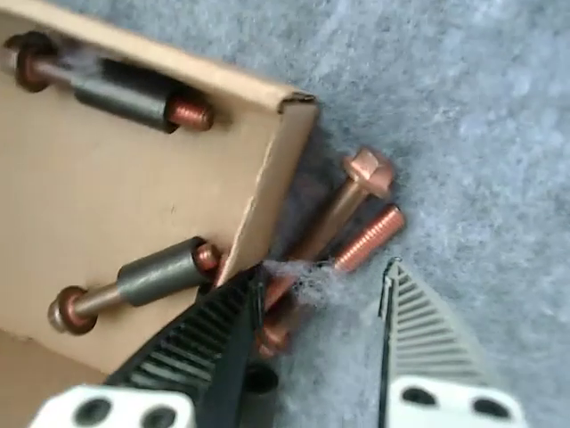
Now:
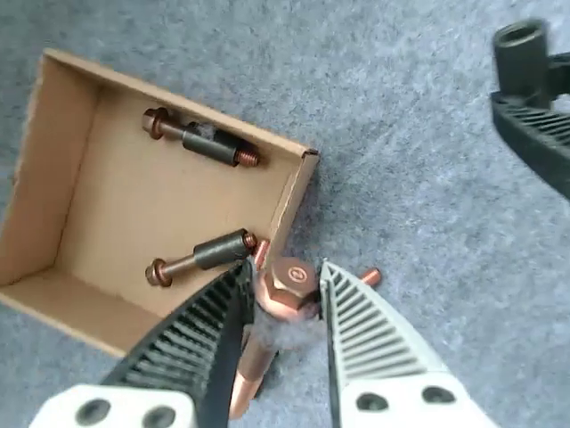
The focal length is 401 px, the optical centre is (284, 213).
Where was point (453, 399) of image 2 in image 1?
on the gripper
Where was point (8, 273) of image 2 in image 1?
out of view
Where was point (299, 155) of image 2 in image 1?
moved
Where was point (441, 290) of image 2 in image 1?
[523, 220]
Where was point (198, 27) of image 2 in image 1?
out of view
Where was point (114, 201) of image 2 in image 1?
out of view
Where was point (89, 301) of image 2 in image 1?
out of view
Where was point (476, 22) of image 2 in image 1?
out of view
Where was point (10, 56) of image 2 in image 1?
out of view
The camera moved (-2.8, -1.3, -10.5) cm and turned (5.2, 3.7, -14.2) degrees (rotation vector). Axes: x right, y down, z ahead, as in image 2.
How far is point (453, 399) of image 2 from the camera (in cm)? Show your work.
In image 1: it moves with the camera, so can't triangulate
Depth ≈ 7.5 cm
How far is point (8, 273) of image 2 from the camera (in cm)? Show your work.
In image 1: out of view, so can't triangulate
Depth ≈ 24.7 cm
